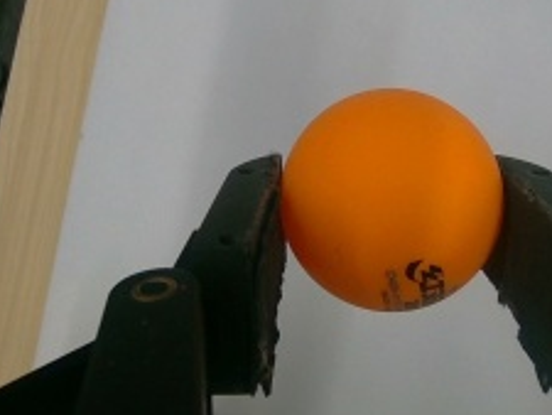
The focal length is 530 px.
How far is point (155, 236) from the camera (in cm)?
35.0
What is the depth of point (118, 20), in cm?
37.3
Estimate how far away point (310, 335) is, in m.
0.316
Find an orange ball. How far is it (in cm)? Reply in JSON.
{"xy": [393, 187], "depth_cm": 7.6}
